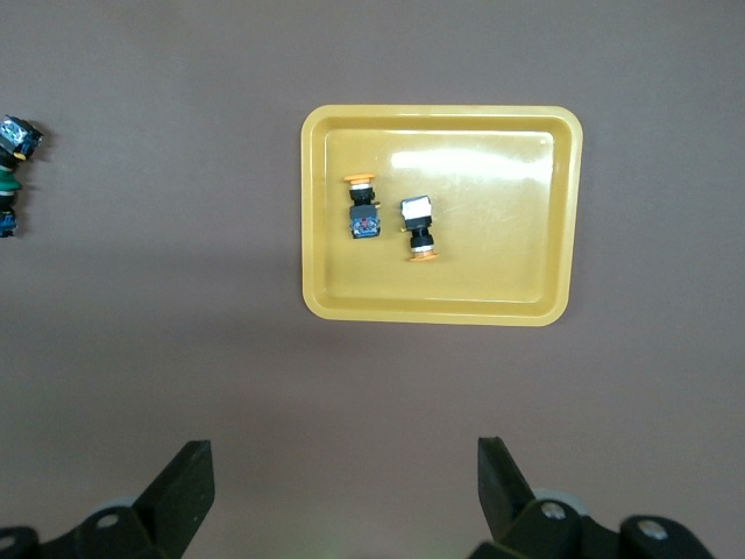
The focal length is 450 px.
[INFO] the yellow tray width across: 33.4 cm
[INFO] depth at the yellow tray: 58.2 cm
